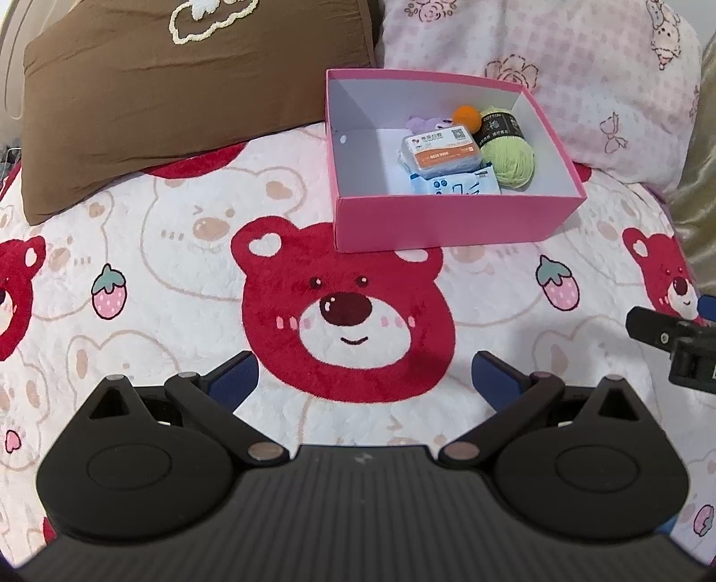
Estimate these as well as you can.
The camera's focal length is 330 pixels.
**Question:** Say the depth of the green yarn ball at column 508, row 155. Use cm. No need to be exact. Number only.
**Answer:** 38

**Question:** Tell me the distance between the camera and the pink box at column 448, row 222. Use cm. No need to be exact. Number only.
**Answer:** 33

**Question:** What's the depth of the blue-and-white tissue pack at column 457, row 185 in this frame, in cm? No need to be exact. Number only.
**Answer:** 38

